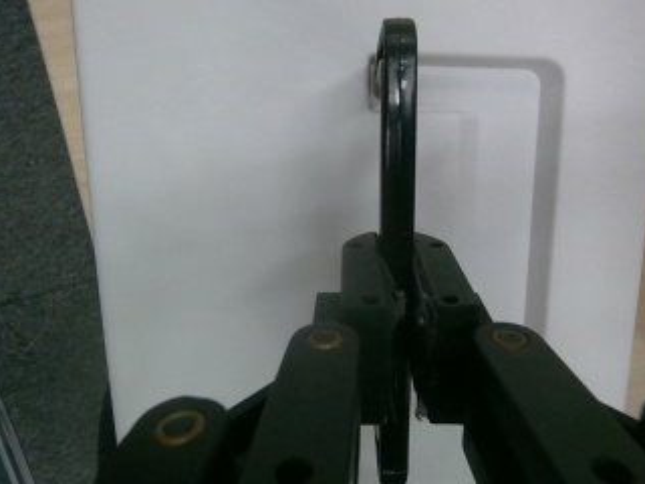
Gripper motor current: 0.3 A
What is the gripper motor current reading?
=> 0.3 A
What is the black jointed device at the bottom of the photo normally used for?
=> Gripping and holding objects
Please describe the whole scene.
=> A black gripper reaches in from the bottom and holds a thin, glossy black object upright between its jaws. Beneath it is a plain white surface with a shadow on the right, and pale wood shows past its edges. A dark grey carpeted floor is visible on the left.
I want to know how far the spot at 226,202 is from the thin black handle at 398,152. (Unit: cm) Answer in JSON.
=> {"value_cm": 9.8}
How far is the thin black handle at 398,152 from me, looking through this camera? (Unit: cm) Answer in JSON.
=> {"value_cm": 8.8}
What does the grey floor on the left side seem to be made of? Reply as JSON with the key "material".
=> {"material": "carpet"}
